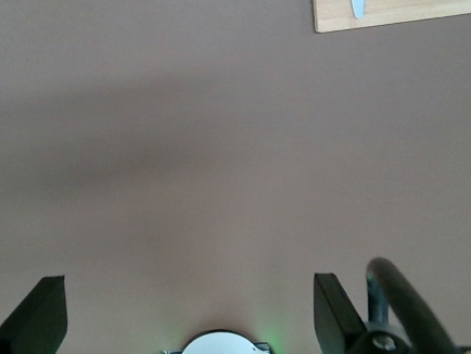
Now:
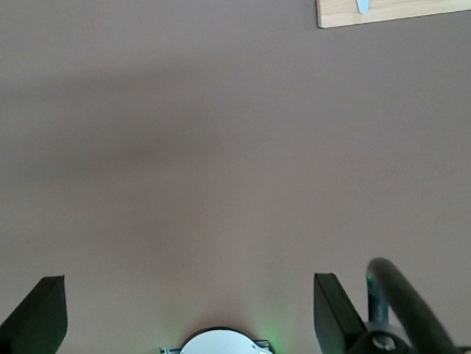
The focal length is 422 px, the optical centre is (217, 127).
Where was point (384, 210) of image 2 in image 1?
[382, 211]
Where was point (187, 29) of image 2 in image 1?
[187, 34]
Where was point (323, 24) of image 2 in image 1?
[320, 29]
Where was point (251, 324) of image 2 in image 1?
[251, 326]
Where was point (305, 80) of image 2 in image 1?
[303, 84]
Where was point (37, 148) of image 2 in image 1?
[41, 150]
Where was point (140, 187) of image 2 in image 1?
[142, 189]
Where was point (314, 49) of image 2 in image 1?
[311, 53]
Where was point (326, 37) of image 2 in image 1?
[322, 41]
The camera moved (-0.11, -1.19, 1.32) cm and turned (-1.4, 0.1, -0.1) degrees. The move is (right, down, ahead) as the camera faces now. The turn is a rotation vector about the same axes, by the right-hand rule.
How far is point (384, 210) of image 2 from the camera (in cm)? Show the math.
Match in image 1: (382, 211)
Lens distortion: small
Without the rotation = (382, 211) rotated by (1.4, -0.1, 0.1) degrees = (380, 201)
Disparity in y = 201 - 210 = -9 px, too small to triangulate
Estimated depth ≈ 65.7 cm
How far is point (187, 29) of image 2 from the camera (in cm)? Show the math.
Match in image 1: (187, 34)
Lens distortion: small
Without the rotation = (187, 34) rotated by (1.4, -0.1, 0.1) degrees = (186, 23)
Disparity in y = 23 - 29 = -6 px, too small to triangulate
Estimated depth ≈ 57.1 cm
